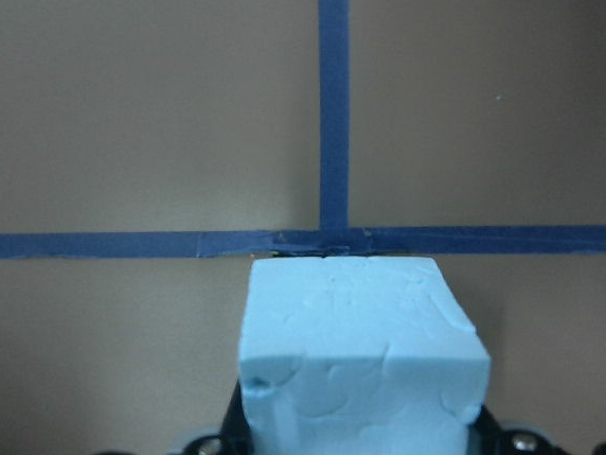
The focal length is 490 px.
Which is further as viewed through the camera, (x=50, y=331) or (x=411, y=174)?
(x=50, y=331)

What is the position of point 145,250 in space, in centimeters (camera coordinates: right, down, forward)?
(-5.9, 0.9, 18.6)

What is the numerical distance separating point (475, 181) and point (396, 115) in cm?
3.6

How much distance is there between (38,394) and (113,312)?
1.94 inches

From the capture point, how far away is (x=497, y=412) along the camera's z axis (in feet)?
0.60

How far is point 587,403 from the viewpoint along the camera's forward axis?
17.8 cm

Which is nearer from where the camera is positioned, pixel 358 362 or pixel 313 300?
pixel 358 362

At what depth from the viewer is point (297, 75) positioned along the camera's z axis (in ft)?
0.56

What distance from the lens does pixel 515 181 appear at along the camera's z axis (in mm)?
168

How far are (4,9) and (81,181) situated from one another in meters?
0.07

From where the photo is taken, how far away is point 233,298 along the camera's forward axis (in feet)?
0.61

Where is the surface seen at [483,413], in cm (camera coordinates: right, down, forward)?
(4.4, 4.5, 12.0)

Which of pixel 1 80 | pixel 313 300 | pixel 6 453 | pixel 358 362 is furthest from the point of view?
pixel 6 453

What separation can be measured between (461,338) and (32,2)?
180mm

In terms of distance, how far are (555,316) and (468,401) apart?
0.08 m

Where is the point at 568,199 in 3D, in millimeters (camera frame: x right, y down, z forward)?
(91, -9, 167)

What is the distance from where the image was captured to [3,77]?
0.18 meters

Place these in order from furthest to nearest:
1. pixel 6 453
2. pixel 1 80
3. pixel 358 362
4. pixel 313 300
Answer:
1. pixel 6 453
2. pixel 1 80
3. pixel 313 300
4. pixel 358 362

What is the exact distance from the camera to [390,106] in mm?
168

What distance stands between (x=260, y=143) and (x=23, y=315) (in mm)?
116

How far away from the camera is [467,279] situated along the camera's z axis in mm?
175

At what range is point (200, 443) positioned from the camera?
4.36 inches

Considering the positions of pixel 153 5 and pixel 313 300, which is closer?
pixel 313 300
